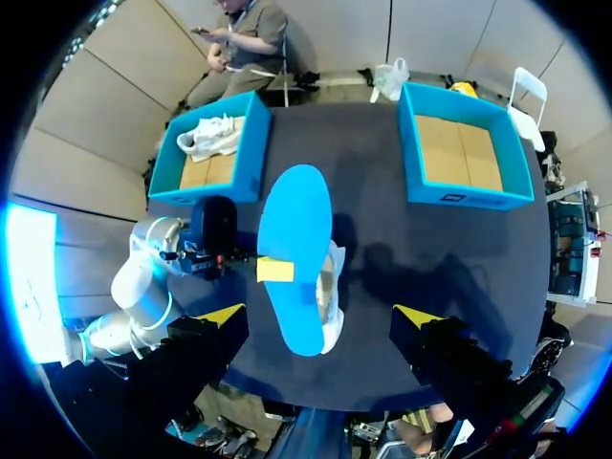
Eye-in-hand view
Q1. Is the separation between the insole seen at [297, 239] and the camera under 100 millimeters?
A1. no

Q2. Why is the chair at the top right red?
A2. It isn't red; it's white.

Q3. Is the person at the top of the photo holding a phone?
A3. Yes, they are.

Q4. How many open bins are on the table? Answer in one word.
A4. Two

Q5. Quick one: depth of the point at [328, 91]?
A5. 1439 millimeters

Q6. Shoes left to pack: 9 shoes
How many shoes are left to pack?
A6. There are 9 shoes left to pack.

